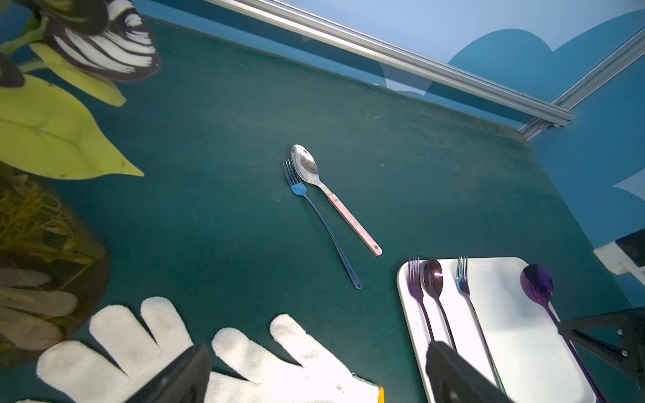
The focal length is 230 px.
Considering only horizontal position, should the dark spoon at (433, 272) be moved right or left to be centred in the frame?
left
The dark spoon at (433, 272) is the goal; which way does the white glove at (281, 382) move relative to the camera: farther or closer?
farther
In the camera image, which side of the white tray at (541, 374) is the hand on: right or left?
left
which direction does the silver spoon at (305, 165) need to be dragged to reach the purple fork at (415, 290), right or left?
right
